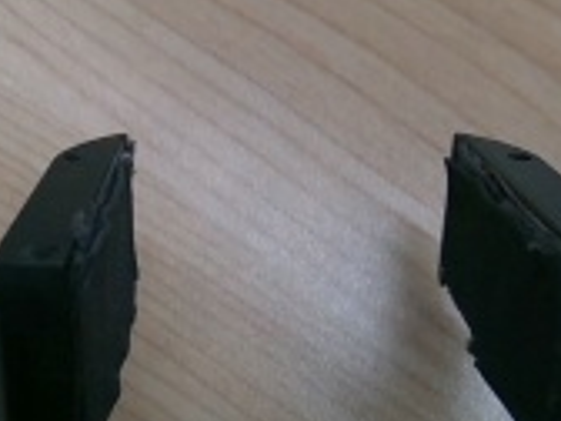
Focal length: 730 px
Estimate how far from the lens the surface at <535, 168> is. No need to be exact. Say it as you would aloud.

nine centimetres

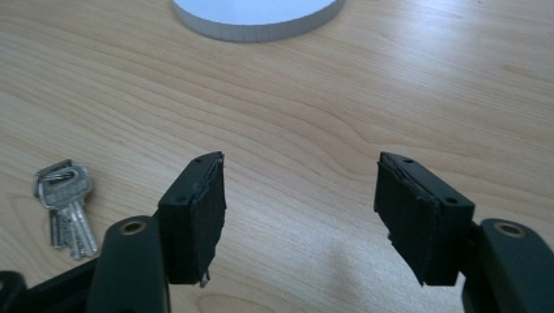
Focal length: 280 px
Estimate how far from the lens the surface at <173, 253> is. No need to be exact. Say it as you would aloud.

seven centimetres

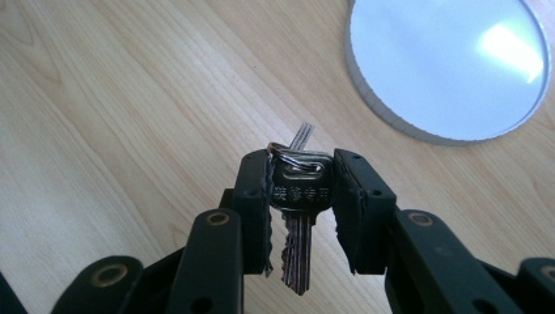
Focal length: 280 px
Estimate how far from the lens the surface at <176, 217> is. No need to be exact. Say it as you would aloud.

twenty centimetres

